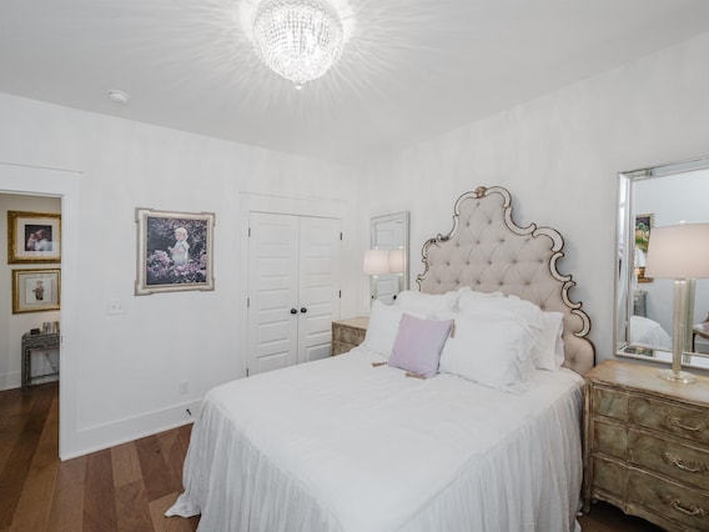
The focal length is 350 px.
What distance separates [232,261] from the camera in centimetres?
334

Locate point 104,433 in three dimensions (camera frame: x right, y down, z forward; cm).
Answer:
(-194, 130, 270)

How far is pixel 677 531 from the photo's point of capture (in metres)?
1.60

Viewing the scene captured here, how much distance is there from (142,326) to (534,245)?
3105 mm

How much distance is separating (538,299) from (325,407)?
165 cm

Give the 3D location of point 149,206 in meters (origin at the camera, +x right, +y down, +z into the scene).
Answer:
(-1.71, -0.49, 2.90)

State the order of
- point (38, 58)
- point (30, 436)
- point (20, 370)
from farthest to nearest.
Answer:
point (20, 370) → point (30, 436) → point (38, 58)

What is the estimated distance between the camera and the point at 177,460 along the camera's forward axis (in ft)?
8.36

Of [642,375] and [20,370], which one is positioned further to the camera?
[20,370]

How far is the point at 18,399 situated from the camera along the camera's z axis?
11.6ft

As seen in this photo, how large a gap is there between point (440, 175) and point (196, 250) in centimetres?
231

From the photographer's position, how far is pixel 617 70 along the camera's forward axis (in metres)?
2.18

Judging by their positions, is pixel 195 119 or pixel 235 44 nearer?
pixel 235 44

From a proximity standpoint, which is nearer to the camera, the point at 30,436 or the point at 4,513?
the point at 4,513

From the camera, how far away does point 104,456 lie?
2.59m

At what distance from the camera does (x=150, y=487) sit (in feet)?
7.31

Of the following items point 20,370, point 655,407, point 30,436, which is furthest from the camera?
point 20,370

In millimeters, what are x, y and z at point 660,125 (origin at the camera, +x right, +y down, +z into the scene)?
(1756, -805, 2032)

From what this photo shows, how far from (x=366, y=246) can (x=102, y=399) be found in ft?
9.34

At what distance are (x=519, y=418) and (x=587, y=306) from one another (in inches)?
45.0

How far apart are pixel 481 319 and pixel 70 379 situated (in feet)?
9.76

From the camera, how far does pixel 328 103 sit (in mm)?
2555

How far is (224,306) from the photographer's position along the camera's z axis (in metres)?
3.30
